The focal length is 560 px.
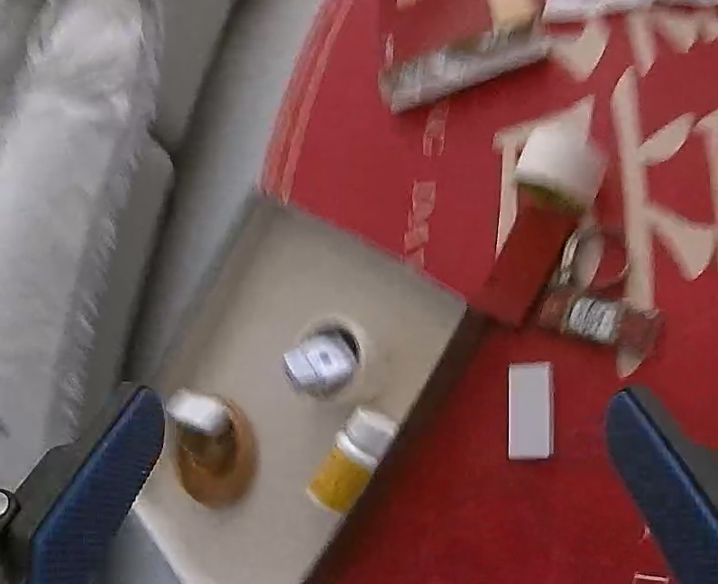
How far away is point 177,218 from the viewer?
4.125ft

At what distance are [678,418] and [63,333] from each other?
911 mm

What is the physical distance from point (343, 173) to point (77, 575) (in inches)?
14.27

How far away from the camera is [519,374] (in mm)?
284

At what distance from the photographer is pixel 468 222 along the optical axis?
336mm

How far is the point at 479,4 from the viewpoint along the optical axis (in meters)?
0.345

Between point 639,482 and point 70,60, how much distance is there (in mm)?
1094

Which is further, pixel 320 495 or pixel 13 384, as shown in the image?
pixel 13 384

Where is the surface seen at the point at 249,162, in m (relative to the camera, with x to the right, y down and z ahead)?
(-0.242, -0.280, 1.177)

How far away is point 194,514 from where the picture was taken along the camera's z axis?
1.317ft

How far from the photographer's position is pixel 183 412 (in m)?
0.385

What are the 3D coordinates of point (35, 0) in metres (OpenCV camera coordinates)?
(-0.889, -0.751, 1.161)

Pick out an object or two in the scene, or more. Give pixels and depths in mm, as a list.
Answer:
- grey sofa (62, 82): 875 mm
- brown tape roll (216, 461): 380 mm
- yellow bottle (350, 461): 299 mm
- white block (530, 412): 275 mm
- beige tray (234, 308): 432 mm
- white plug (319, 361): 328 mm

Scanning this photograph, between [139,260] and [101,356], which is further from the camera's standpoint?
[139,260]

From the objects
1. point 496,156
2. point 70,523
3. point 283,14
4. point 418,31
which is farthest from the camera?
point 283,14

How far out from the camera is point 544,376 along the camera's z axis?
27.5cm

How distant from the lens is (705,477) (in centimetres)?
7.3

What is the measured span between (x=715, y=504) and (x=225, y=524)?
14.80 inches
